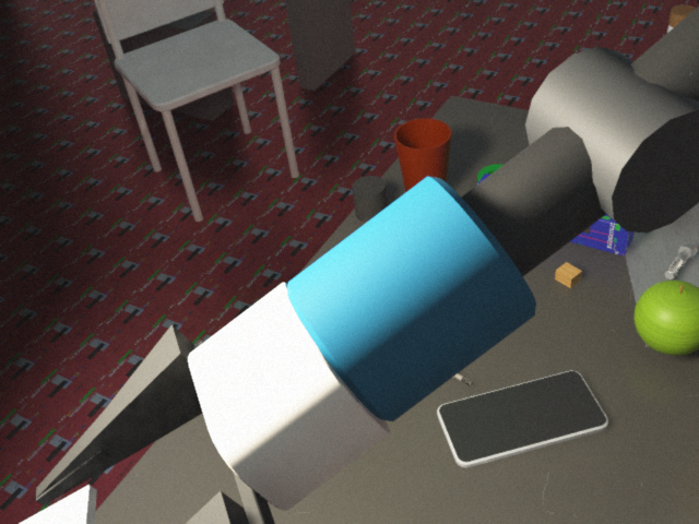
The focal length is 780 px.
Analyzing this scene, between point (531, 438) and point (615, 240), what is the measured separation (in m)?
0.304

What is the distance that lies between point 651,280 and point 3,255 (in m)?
2.286

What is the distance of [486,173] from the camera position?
1095mm

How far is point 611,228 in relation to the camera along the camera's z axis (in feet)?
3.114

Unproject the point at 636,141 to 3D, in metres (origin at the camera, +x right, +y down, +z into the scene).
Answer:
(0.104, -0.044, 0.284)

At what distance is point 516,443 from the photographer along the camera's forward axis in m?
0.778

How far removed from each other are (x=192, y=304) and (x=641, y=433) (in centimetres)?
175.6

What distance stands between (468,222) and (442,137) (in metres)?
0.782

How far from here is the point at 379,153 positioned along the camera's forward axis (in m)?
2.842

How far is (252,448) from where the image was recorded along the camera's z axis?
288 mm

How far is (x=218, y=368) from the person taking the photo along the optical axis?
31.5cm

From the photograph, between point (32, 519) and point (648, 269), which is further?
point (648, 269)

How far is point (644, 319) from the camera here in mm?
820

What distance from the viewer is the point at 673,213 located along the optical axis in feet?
1.034

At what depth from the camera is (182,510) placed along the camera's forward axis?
0.773 metres

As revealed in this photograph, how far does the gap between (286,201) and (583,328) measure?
1883mm

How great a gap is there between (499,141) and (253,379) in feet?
3.109

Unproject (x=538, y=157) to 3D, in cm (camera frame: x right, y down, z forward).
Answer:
(7.5, -4.1, 30.8)

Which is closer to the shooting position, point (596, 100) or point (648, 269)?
point (596, 100)

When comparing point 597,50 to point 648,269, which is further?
point 648,269

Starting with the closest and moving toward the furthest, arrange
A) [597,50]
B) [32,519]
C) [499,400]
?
1. [597,50]
2. [32,519]
3. [499,400]

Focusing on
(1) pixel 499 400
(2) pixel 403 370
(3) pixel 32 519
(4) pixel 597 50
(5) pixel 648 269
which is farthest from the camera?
(5) pixel 648 269

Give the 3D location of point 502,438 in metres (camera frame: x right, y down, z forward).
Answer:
(0.154, 0.177, 0.784)
